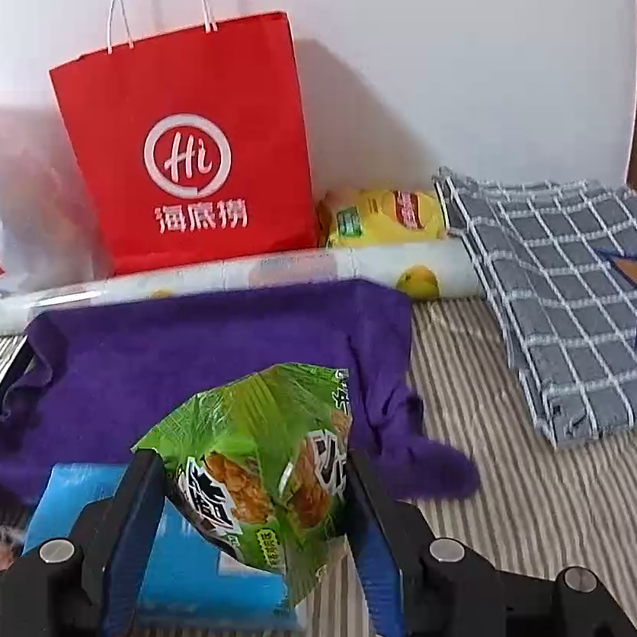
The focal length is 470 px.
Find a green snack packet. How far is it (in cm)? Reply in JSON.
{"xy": [255, 451], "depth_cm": 9.9}
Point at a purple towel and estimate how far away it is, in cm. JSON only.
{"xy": [111, 368], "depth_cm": 42.7}
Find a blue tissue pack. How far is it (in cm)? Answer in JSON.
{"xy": [196, 585], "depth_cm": 20.3}
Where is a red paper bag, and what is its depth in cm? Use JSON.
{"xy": [183, 124], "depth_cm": 39.1}
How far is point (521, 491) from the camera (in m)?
0.27
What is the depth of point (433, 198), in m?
0.50
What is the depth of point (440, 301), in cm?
44.0
